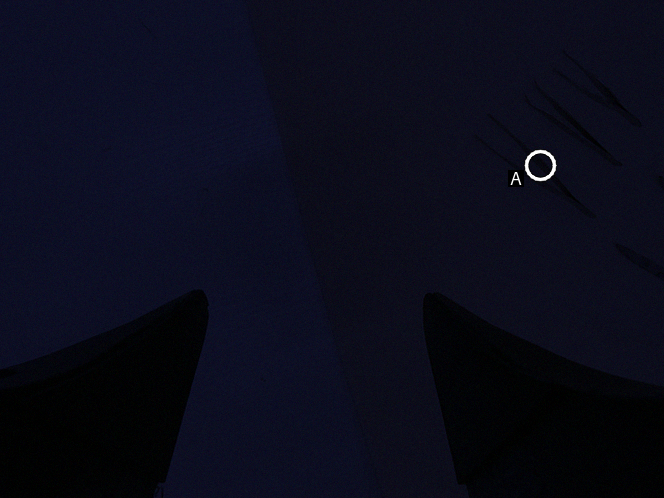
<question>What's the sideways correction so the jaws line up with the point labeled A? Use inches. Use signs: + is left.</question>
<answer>-7.2</answer>
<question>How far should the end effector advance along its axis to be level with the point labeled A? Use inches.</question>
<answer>7.8</answer>
